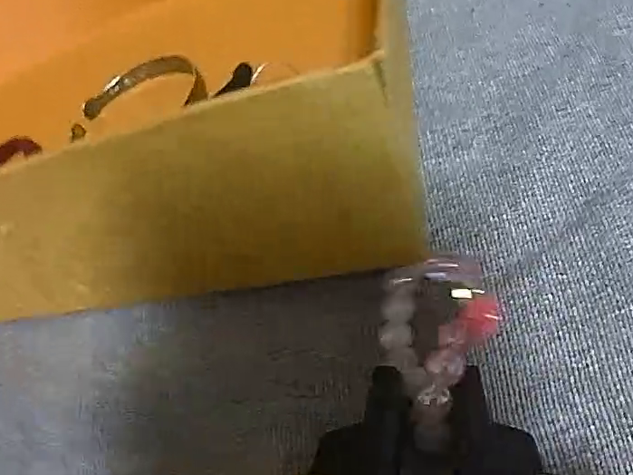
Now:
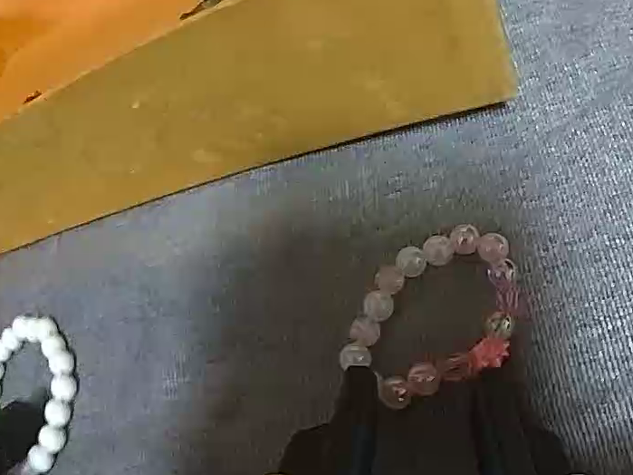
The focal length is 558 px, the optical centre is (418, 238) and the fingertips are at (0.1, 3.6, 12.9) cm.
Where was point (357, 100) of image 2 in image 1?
[251, 249]
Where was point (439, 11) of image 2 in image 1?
[338, 165]
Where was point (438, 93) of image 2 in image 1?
[336, 253]
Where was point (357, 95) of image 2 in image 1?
[251, 245]
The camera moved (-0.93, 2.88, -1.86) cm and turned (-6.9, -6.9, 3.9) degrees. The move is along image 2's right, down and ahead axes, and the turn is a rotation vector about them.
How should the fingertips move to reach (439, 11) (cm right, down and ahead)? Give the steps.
Same point in image 1: (338, 165)
Lens distortion: too large to triangulate
Estimated depth ≈ 12.6 cm
Right of the camera ≈ 0.5 cm
Down from the camera ≈ -5.4 cm
From the fingertips = (right, down, depth) - fingertips = (0.5, -5.4, 12.6) - (0.1, 3.6, 12.9) = (0.4, -9.0, -0.3) cm
Between the fingers? no
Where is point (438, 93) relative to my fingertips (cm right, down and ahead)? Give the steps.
Same point in image 1: (336, 253)
Lens distortion: small
With the camera's turn undone = (336, 253) rotated by (6.9, 6.9, -3.9) degrees = (403, 189)
Disparity in y = 189 - 93 = 96 px
Pixels from centre = 189 - 238 = -49 px
Depth = (focal length · move down - pixels from centre · move ahead) / disparity = (558 · 2.88 - (-49) · (-1.86)) / 96 = (1607.04 - 91.14) / 96 = 1515.9 / 96 = 15.8 cm
Right of the camera = (x - centre x) · depth / focal length = (438 - 418) · 15.8 / 558 = 0.6 cm
Down from the camera = (y - centre y) · depth / focal length = (93 - 238) · 15.8 / 558 = -4.1 cm
From the fingertips = (right, down, depth) - fingertips = (0.6, -4.1, 15.8) - (0.1, 3.6, 12.9) = (0.5, -7.7, 2.9) cm
Between the fingers? no
